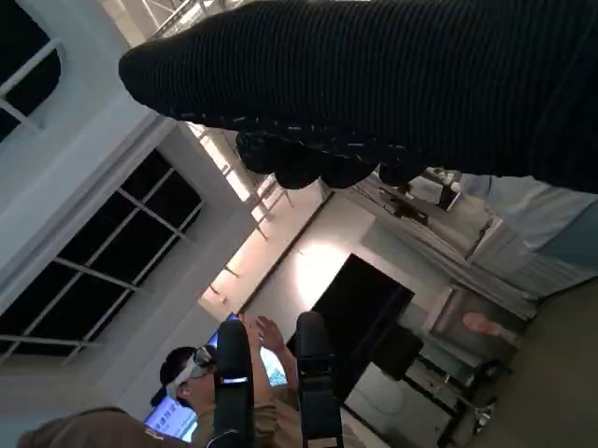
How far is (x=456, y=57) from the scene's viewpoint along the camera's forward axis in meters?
0.06

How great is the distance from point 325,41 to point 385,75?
12mm

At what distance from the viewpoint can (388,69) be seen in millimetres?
61

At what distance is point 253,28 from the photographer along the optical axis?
2.73 inches

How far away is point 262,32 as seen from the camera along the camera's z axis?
6.9 cm

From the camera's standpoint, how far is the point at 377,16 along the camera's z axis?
0.06 meters

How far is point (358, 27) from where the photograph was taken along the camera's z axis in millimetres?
63

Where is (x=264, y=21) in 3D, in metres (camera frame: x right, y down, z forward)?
(-0.006, -0.037, 0.069)

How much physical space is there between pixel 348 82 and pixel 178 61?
0.121ft

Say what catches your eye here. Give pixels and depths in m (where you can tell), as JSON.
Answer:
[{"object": "headset", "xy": [183, 375]}, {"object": "glove", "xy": [374, 84], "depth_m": 0.063}]

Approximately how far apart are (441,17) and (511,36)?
0.035ft

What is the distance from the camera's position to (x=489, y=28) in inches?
2.11

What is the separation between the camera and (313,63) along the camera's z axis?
6.5cm

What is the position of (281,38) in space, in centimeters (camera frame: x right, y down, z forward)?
(-0.3, -3.3, 6.7)
